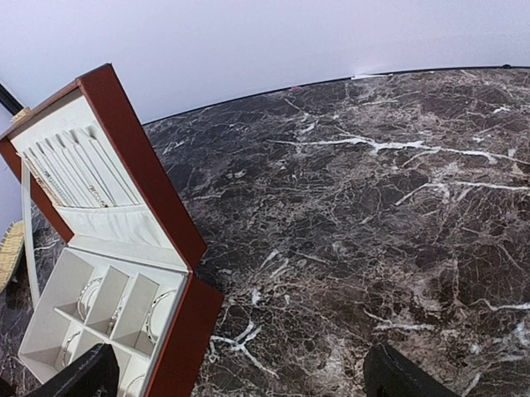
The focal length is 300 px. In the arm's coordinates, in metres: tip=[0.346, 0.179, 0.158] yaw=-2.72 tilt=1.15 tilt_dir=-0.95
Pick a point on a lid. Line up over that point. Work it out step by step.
Lid: at (102, 188)
Going straight down, the gripper lands at: (321, 387)
Gap right in the picture: about -0.151 m
Gap up in the picture: about 0.159 m
Picture right, in the arm's axes = (cos(yaw), sin(yaw)) = (cos(-2.72), sin(-2.72)) = (-0.912, -0.409)
Picture up, in the arm's axes = (-sin(yaw), cos(yaw)) = (0.409, -0.912)
Move = gap right * picture right + gap up * picture up = -0.151 * (-0.912, -0.409) + 0.159 * (0.409, -0.912) = (0.203, -0.083) m
Target = tip + move = (0.346, 0.179) + (0.203, -0.083) = (0.549, 0.096) m
Distance to move = sqrt(0.203^2 + (-0.083)^2) = 0.219 m
Lined up already (within 0.02 m)? 0.219 >= 0.02, so no
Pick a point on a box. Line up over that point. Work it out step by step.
Box: at (128, 239)
Going straight down, the gripper lands at: (321, 387)
Gap right in the picture: about -0.161 m
Gap up in the picture: about 0.139 m
Picture right, in the arm's axes = (cos(yaw), sin(yaw)) = (cos(-2.72), sin(-2.72)) = (-0.912, -0.409)
Picture up, in the arm's axes = (-sin(yaw), cos(yaw)) = (0.409, -0.912)
Move = gap right * picture right + gap up * picture up = -0.161 * (-0.912, -0.409) + 0.139 * (0.409, -0.912) = (0.204, -0.061) m
Target = tip + move = (0.346, 0.179) + (0.204, -0.061) = (0.550, 0.118) m
Distance to move = sqrt(0.204^2 + (-0.061)^2) = 0.213 m
Lined up already (within 0.02 m)? 0.213 >= 0.02, so no
